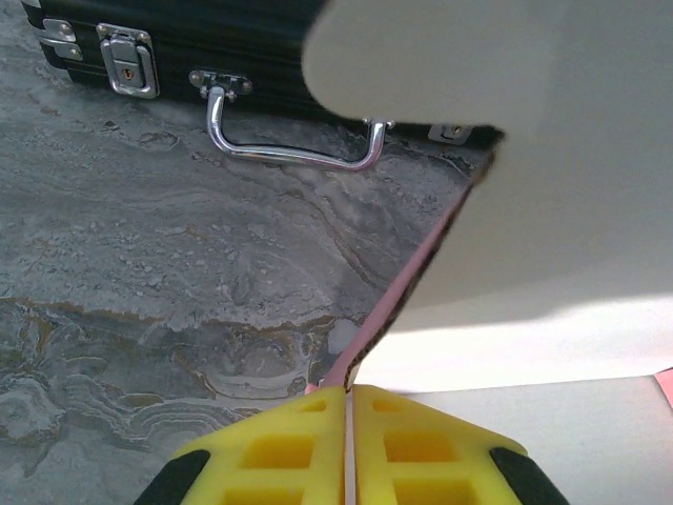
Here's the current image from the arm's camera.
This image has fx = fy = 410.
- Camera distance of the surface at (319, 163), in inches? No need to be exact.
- 10 inches
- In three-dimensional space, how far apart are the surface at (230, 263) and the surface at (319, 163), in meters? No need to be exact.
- 0.08 meters
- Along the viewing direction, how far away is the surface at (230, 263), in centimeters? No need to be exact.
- 21 centimeters
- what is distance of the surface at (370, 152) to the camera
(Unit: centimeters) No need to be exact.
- 25 centimeters
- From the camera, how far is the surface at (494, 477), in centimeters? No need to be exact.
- 6 centimeters
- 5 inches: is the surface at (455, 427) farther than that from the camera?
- no
